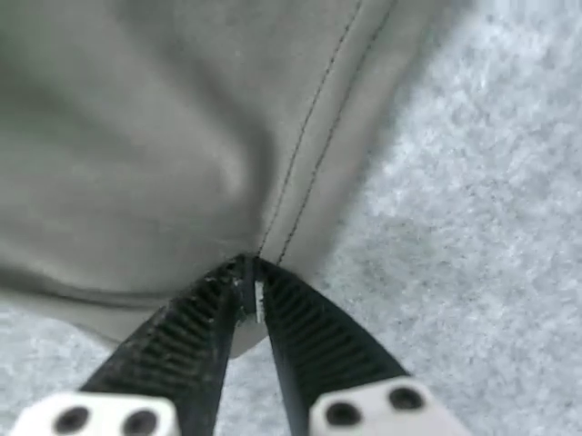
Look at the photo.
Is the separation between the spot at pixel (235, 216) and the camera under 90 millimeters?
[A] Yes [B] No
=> [B]
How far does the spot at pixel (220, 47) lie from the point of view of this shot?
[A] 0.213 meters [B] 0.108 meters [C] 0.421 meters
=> [B]
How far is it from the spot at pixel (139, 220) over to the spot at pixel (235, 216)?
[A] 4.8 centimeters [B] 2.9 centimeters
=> [B]
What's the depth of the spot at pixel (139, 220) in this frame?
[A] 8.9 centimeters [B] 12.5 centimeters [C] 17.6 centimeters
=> [B]
